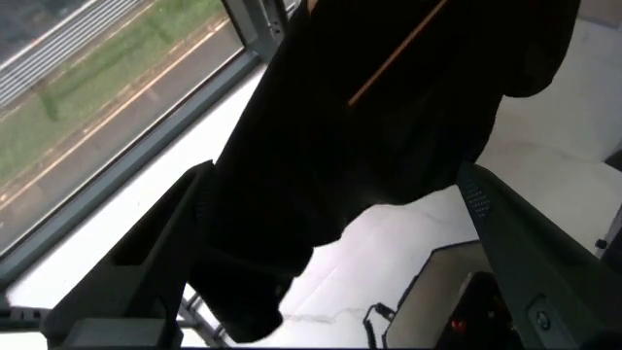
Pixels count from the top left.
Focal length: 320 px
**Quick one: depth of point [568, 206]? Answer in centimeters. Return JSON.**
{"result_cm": 99.5}

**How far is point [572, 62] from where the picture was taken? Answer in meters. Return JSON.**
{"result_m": 1.221}

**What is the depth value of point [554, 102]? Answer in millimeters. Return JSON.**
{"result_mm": 1163}

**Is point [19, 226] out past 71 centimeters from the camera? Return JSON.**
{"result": true}

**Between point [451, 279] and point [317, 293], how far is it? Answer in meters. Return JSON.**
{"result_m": 0.436}

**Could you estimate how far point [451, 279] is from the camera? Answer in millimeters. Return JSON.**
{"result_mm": 745}

